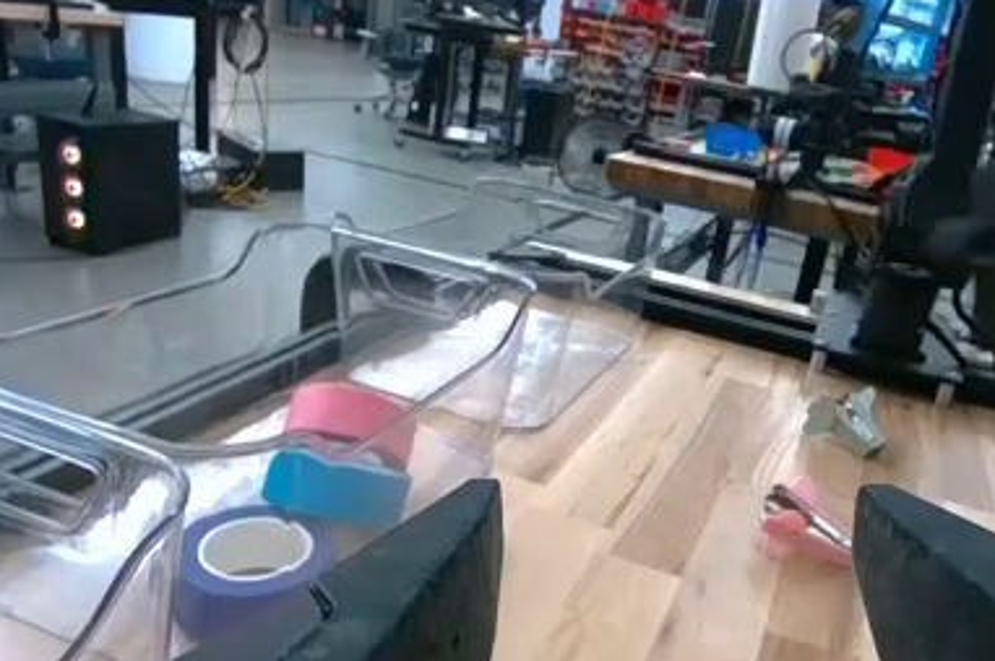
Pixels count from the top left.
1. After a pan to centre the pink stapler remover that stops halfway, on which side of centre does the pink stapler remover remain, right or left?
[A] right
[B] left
A
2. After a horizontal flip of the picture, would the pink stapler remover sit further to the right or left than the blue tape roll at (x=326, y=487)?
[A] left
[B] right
A
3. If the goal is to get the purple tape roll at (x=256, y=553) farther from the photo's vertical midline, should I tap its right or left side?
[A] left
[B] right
B
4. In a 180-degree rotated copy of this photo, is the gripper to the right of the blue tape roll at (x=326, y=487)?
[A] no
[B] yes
A
